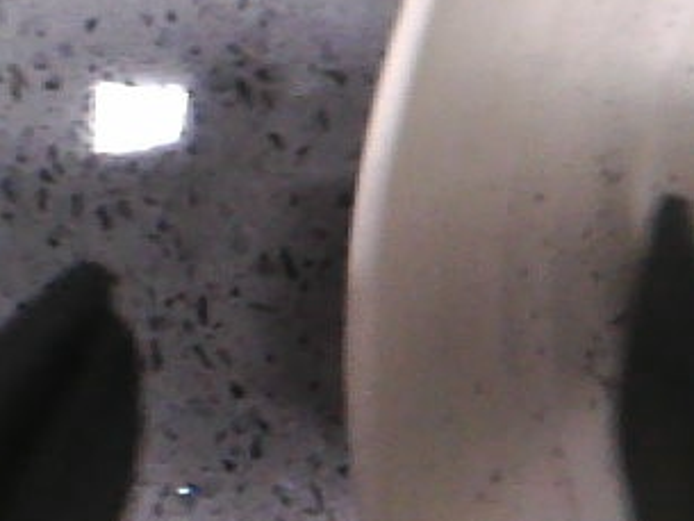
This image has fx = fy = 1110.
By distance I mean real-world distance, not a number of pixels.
* **distance from pixel x=203, y=513 to pixel x=92, y=128:** 51 millimeters
* **pixel x=92, y=128 depth estimate:** 137 millimeters
* **closer one (pixel x=126, y=449, pixel x=319, y=419):** pixel x=126, y=449
* **3D distance between pixel x=240, y=53 and pixel x=12, y=39:** 28 millimeters
* **pixel x=240, y=53 depth:** 132 millimeters
* **farther of pixel x=21, y=358 and pixel x=203, y=513:** pixel x=203, y=513
